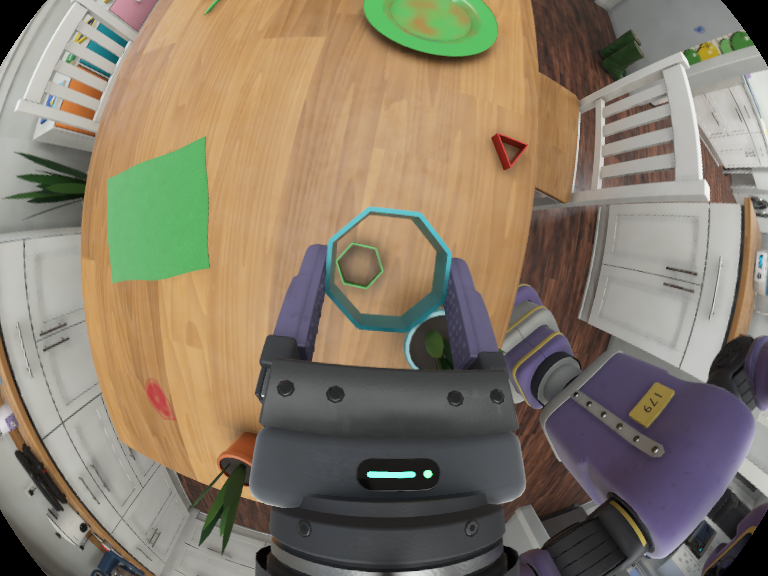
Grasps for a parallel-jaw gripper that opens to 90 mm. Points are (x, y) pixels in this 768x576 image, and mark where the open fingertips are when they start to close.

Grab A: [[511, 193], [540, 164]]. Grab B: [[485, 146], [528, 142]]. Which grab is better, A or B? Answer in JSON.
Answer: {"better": "B", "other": "misses"}

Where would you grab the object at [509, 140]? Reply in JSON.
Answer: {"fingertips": [[490, 129], [515, 171]]}

